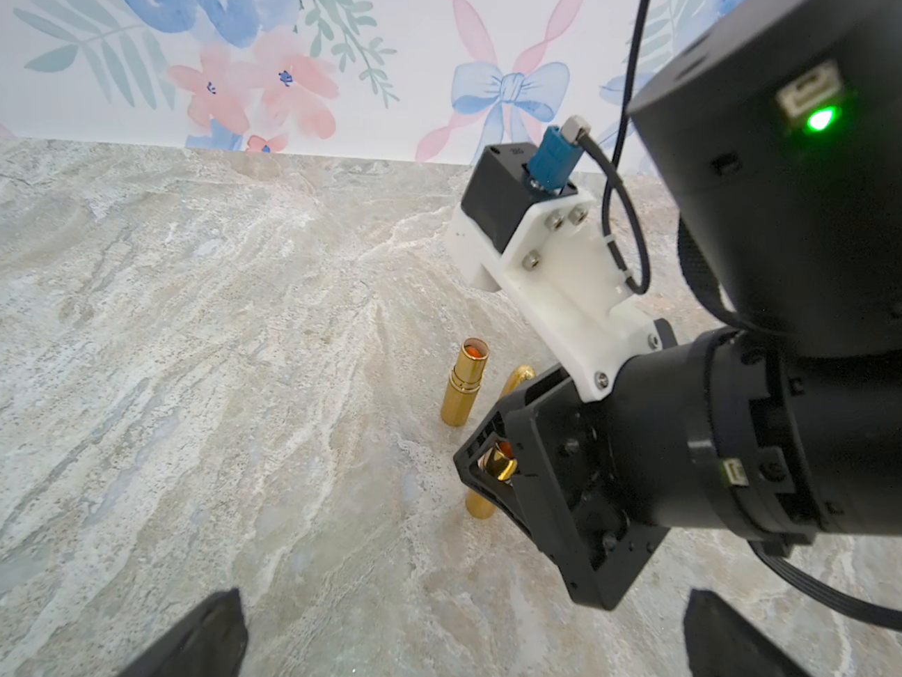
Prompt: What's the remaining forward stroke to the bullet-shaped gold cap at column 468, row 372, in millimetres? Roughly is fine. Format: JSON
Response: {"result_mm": 168}

